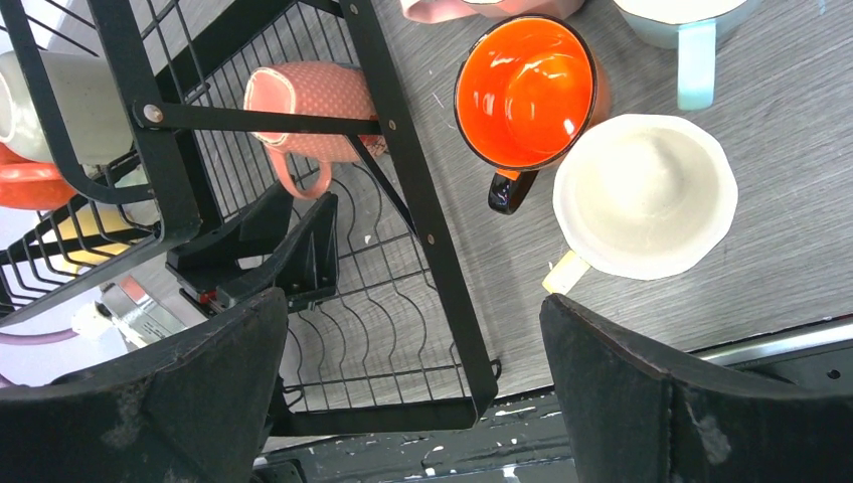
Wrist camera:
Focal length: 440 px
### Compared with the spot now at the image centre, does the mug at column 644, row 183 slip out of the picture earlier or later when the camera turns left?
earlier

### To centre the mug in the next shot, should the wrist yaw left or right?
right

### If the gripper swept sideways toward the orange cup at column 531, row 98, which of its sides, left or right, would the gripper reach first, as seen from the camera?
left

